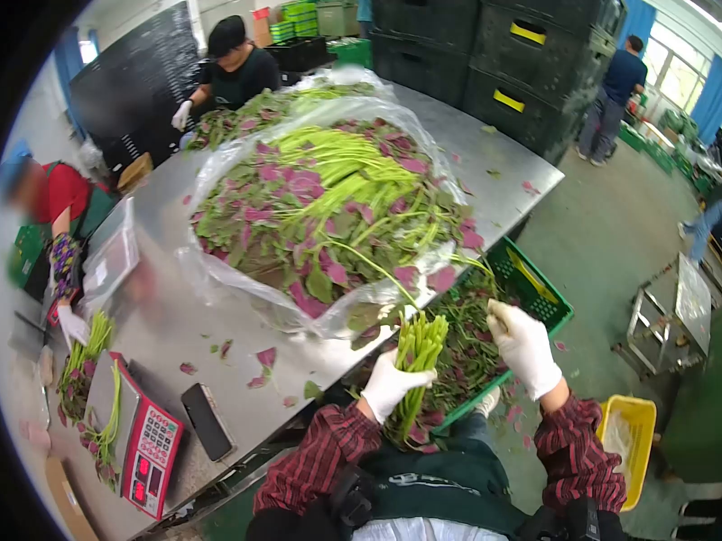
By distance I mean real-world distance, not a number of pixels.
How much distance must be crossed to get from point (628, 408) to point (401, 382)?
4.552 ft

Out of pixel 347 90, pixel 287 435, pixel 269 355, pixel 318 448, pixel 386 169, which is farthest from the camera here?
pixel 347 90

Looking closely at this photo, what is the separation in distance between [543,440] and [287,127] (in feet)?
2.75

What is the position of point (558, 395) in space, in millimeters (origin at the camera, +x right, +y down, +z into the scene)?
(246, 161, 259)

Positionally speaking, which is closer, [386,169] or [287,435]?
[287,435]

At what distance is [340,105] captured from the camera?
659 mm

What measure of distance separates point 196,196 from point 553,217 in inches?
88.03

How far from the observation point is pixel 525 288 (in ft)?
3.03

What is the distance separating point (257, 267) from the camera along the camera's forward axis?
1.669 feet

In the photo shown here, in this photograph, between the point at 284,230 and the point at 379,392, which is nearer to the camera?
the point at 379,392

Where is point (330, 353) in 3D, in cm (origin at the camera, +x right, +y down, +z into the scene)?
(-6.1, 15.6, 51.3)

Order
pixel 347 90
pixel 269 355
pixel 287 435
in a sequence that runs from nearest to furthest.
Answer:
pixel 287 435
pixel 269 355
pixel 347 90

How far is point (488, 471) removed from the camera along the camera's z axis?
0.43m

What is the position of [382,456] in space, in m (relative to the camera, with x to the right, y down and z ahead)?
(0.027, 0.349, 0.437)

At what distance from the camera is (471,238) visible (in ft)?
1.97

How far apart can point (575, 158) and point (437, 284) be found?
2784mm

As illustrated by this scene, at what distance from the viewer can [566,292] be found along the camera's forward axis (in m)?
1.41

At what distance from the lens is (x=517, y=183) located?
732mm

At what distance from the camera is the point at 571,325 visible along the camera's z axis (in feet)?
4.23

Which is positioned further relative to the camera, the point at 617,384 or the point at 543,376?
the point at 617,384

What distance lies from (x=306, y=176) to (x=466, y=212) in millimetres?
403

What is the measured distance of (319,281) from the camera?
0.49m

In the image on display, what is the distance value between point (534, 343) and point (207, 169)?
2.531 feet
